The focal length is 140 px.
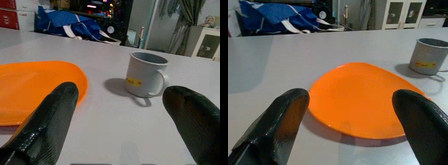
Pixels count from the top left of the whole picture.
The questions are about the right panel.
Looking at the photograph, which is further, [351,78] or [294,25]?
[294,25]

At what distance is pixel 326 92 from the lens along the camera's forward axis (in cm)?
28.7

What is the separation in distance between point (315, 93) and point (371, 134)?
12.8 cm

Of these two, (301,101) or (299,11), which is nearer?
(301,101)

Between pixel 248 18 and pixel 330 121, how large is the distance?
0.763m

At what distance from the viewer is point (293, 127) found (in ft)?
0.258

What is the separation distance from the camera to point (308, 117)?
0.231m

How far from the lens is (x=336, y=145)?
0.637 ft

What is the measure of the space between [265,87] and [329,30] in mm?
601

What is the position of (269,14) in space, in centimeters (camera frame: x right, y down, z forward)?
(-35.0, -33.7, 69.6)

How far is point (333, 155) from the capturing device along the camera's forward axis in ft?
0.599

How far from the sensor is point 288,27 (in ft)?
2.404

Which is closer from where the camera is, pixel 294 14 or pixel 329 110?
pixel 329 110

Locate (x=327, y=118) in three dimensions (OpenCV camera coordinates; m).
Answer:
(-0.018, 0.058, 0.220)

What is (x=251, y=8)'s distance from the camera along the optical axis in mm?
685

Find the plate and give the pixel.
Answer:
[362,99]

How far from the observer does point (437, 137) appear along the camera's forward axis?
0.062 m

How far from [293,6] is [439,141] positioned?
0.875 metres
